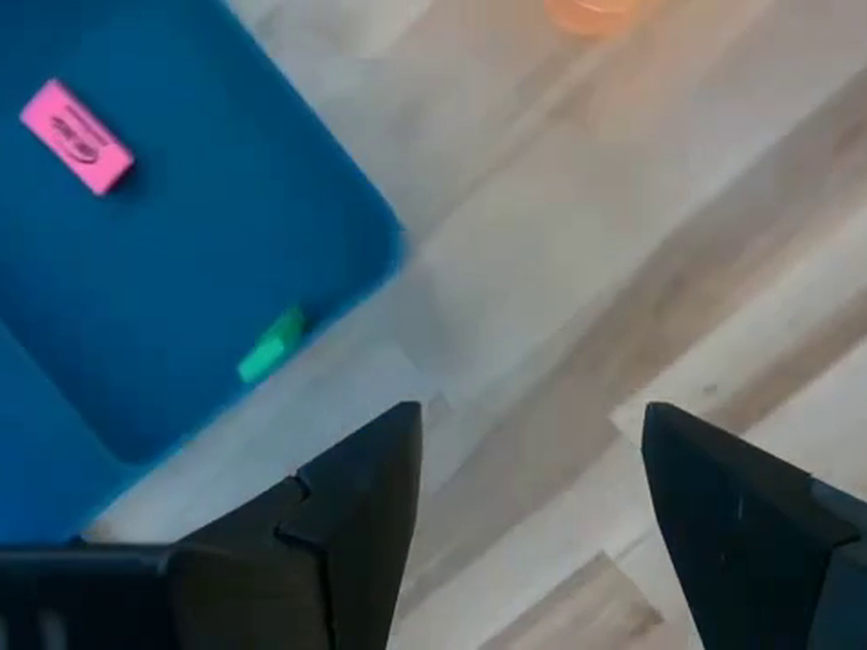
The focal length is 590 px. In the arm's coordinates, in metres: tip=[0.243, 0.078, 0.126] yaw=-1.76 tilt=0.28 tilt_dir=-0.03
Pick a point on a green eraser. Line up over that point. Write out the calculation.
Green eraser: at (271, 343)
Going straight down, the gripper lands at: (529, 351)
Error right in the picture ≈ -0.095 m
Error up in the picture ≈ 0.007 m
Picture right, in the arm's axes = (cos(yaw), sin(yaw)) = (cos(-1.76), sin(-1.76)) = (-0.188, -0.982)
Picture up, in the arm's axes = (-sin(yaw), cos(yaw)) = (0.982, -0.188)
Move = error right × picture right + error up × picture up = -0.095 × (-0.188, -0.982) + 0.007 × (0.982, -0.188) = (0.025, 0.092) m
New position = tip + move = (0.243, 0.078) + (0.025, 0.092) = (0.268, 0.170) m
Distance to move = √(0.025² + 0.092²) = 0.095 m
Lined up before the move (within 0.02 m)? 0.095 ≥ 0.02, so no
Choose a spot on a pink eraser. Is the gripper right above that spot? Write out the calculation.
Pink eraser: at (76, 138)
Going straight down, the gripper lands at: (529, 351)
Error right in the picture ≈ -0.188 m
Error up in the picture ≈ 0.089 m
Picture right, in the arm's axes = (cos(yaw), sin(yaw)) = (cos(-1.76), sin(-1.76)) = (-0.188, -0.982)
Picture up, in the arm's axes = (-sin(yaw), cos(yaw)) = (0.982, -0.188)
Move = error right × picture right + error up × picture up = -0.188 × (-0.188, -0.982) + 0.089 × (0.982, -0.188) = (0.123, 0.168) m
New position = tip + move = (0.243, 0.078) + (0.123, 0.168) = (0.366, 0.246) m
Distance to move = √(0.123² + 0.168²) = 0.208 m
Lined up (within 0.02 m)? 0.208 ≥ 0.02, so no
